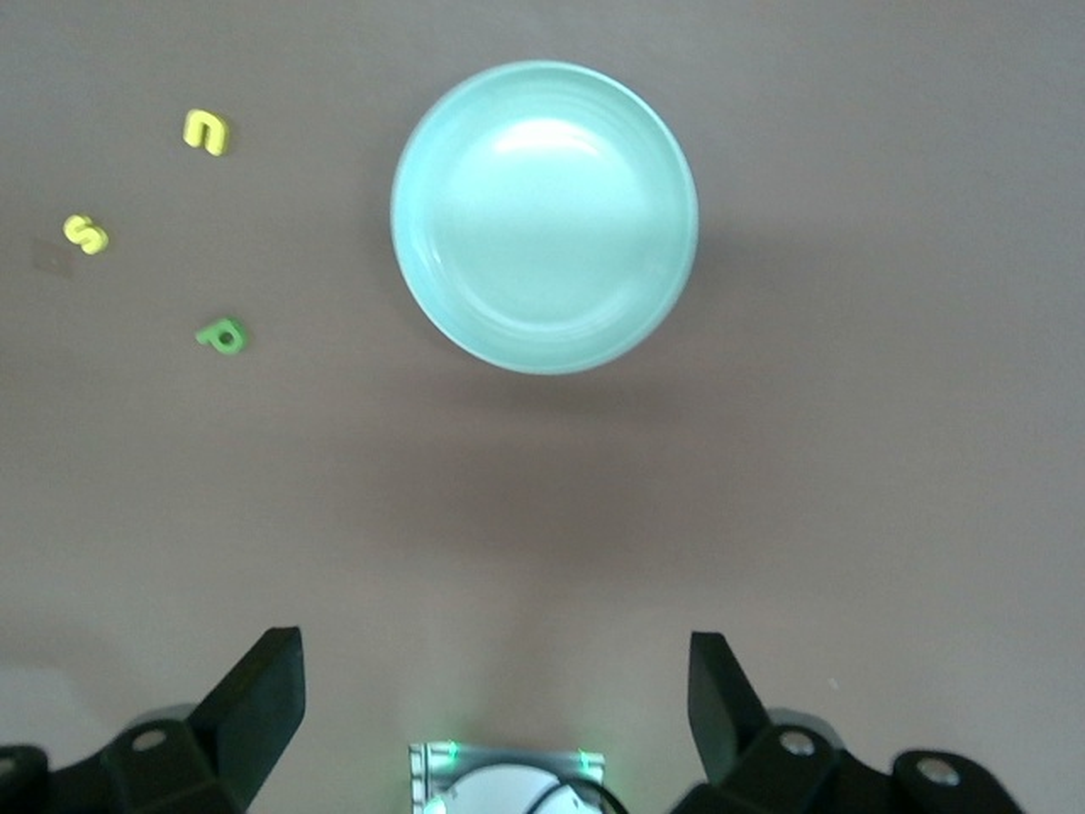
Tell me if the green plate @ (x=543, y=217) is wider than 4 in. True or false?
True.
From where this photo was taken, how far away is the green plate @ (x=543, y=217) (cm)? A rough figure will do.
That's 45 cm.
